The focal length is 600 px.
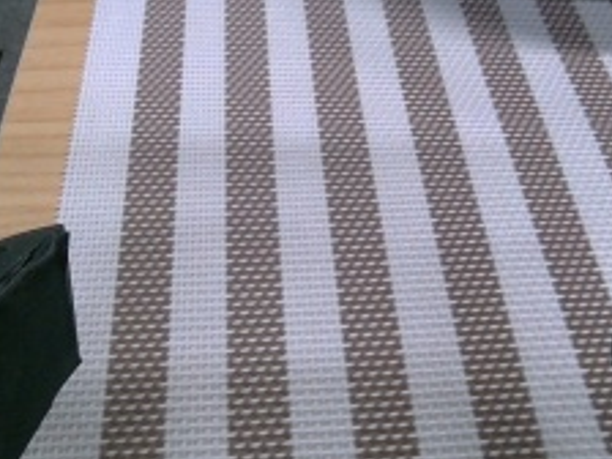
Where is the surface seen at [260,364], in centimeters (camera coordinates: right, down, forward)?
(-0.9, 2.6, 11.4)

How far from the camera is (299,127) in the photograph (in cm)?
14.5

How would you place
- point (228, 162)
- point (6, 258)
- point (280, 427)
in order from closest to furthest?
point (6, 258), point (280, 427), point (228, 162)

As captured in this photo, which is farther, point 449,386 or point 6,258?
point 449,386

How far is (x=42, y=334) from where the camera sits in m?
0.076

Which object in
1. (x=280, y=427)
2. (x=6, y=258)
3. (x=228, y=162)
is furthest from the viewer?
(x=228, y=162)

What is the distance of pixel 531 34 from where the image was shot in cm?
16.6

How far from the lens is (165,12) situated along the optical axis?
0.166 m

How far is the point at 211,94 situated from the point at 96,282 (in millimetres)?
57

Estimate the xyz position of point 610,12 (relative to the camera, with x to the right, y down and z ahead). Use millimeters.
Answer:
(89, -63, 172)

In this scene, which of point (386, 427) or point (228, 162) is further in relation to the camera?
point (228, 162)

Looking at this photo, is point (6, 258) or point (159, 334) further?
point (159, 334)

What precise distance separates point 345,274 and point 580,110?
0.078 m

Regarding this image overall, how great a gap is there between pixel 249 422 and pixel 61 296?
45 millimetres

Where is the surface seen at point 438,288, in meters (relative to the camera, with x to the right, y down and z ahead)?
(0.027, 0.012, 0.124)

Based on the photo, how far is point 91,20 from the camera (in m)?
0.163

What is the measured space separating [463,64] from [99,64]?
0.097 m

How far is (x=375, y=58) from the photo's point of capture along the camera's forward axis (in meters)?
0.159

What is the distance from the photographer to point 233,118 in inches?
5.74

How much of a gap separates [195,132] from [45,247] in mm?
70

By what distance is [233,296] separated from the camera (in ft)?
0.398

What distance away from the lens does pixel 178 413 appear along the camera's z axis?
0.357 feet

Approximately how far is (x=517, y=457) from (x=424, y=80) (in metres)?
0.093
